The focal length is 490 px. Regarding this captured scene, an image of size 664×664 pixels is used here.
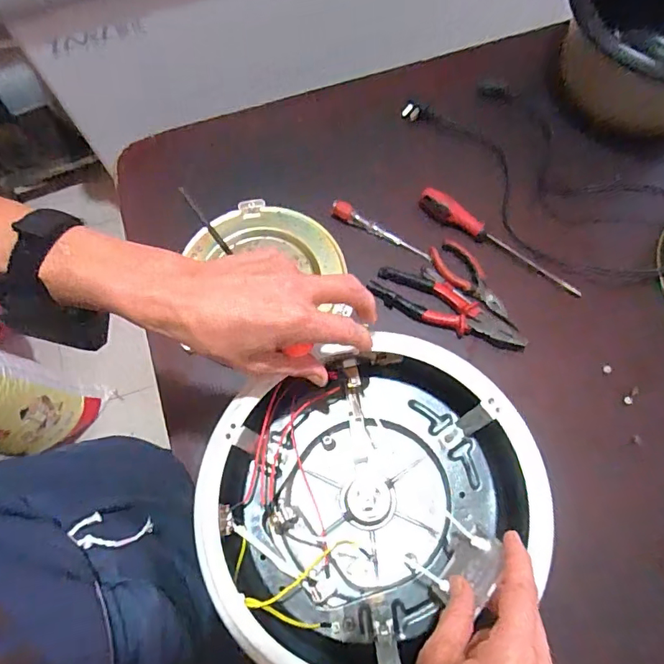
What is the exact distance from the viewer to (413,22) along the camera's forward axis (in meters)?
1.150

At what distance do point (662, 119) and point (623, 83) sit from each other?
75 mm

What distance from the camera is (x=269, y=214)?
706 millimetres

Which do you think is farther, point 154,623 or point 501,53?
point 501,53

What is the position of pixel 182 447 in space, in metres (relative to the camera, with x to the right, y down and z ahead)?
(-0.187, 0.144, 0.618)

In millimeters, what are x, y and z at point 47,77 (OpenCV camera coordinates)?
(-638, -571, 1107)

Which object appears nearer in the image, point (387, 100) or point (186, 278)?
point (186, 278)

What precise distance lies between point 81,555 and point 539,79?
830 millimetres

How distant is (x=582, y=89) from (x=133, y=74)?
0.920 metres

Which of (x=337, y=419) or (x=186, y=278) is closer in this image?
(x=186, y=278)

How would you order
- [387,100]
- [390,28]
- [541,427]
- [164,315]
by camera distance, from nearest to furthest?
[164,315], [541,427], [387,100], [390,28]

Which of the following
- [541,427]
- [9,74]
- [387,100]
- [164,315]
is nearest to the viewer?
[164,315]

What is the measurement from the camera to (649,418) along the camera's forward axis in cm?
60.2

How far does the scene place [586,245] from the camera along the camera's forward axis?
2.356 feet

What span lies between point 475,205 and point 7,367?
100.0 centimetres

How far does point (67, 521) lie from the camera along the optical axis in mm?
356

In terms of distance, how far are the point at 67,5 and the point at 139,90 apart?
0.247m

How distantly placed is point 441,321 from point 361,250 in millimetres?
159

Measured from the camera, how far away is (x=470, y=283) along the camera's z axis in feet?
2.181

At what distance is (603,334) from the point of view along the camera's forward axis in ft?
2.078

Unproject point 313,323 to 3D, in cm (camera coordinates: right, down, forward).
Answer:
(-1.3, -0.6, 34.1)

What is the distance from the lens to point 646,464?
1.951ft

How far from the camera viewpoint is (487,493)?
0.438 m
